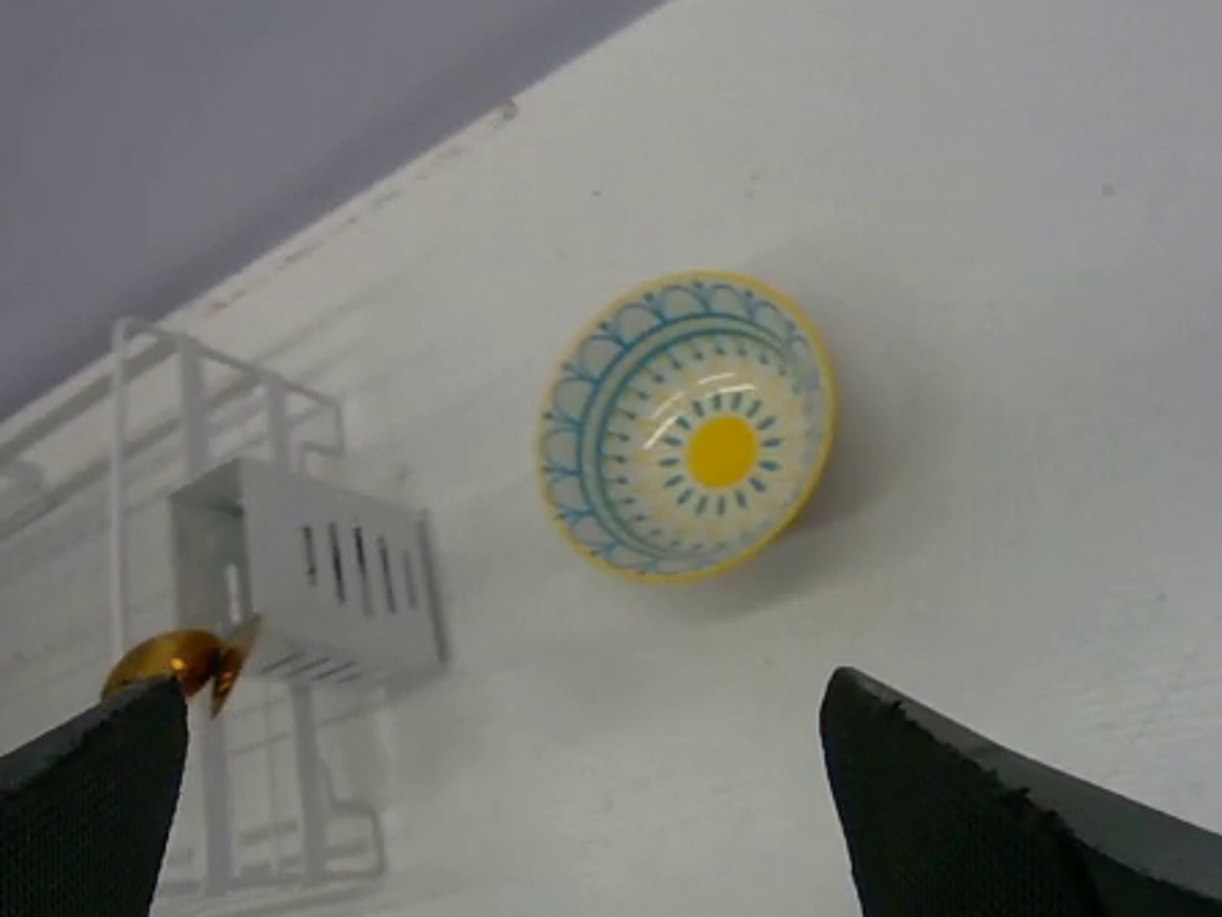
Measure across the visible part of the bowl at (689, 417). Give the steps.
Actual span ≈ 11.9 cm
Edge pixels: (687, 273), (687, 578)
Span in the image = 578 − 273 = 305 px
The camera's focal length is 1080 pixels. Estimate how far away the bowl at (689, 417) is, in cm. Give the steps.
Distance from the camera = focal length × actual span ÷ span in the image = 1080 × 11.9 ÷ 305 = 42.1 cm
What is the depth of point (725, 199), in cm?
47.7
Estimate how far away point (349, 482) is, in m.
0.574
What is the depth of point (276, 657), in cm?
44.1
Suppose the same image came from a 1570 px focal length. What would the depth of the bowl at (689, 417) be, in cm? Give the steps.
Distance from the camera = focal length × actual span ÷ span in the image = 1570 × 11.9 ÷ 305 = 61.3 cm
